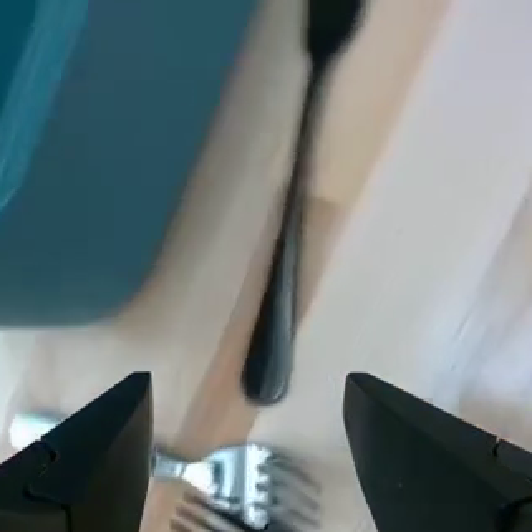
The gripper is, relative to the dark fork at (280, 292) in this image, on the left.
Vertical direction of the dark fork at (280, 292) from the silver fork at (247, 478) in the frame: up
